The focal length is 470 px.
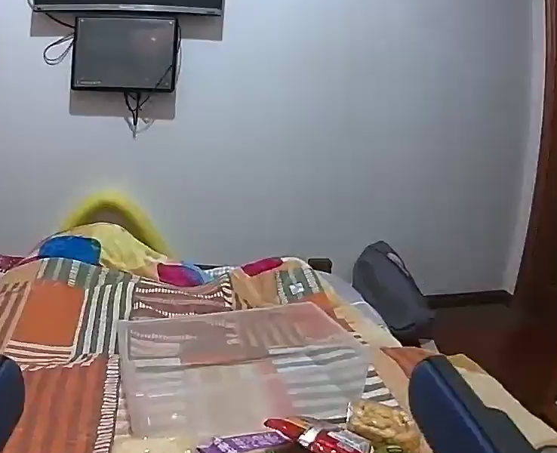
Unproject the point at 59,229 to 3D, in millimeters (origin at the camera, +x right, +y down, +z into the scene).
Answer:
(-864, 13, 1696)

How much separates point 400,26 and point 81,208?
5.123 feet

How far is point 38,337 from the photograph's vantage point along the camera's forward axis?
0.708 meters

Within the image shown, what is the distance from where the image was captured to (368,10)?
1.826m

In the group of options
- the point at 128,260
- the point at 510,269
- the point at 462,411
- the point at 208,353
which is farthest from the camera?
the point at 510,269

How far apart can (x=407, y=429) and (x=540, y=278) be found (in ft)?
7.014

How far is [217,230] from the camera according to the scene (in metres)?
1.886

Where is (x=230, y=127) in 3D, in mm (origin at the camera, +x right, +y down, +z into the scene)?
(-184, -387, 1794)

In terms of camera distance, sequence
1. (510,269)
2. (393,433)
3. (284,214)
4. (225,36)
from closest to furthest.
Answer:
(393,433)
(225,36)
(284,214)
(510,269)

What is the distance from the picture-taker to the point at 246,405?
1.568 feet

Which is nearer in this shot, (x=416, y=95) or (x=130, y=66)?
(x=130, y=66)

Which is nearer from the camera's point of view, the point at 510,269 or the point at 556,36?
the point at 556,36

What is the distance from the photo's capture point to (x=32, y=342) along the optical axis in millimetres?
689

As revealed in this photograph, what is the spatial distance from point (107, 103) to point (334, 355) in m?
1.415

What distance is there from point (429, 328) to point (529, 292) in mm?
782

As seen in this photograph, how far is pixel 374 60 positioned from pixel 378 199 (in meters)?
0.610

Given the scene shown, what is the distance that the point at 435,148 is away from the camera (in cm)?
207.0

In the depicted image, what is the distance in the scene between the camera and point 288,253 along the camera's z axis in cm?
200.1

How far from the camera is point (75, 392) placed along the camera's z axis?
1.567 ft

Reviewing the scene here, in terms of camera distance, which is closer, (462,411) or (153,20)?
(462,411)

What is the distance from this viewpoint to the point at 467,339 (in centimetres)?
202.3

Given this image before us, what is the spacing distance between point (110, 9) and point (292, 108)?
2.668ft

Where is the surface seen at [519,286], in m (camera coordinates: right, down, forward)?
(1.343, 0.324, 2.311)
